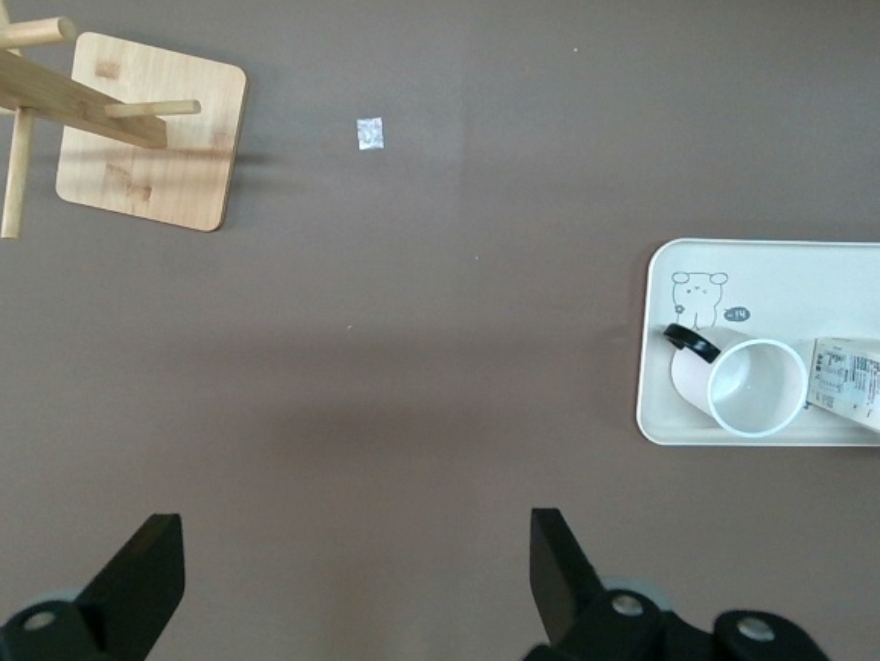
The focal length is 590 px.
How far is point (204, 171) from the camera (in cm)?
57.0
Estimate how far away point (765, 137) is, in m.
0.590
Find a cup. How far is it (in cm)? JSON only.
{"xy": [755, 387], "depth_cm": 59.2}
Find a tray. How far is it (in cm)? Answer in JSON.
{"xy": [819, 267], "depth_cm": 60.8}
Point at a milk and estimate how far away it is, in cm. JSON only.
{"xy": [848, 383], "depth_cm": 57.1}
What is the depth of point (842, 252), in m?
0.607
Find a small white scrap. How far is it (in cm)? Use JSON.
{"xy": [370, 134], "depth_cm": 57.8}
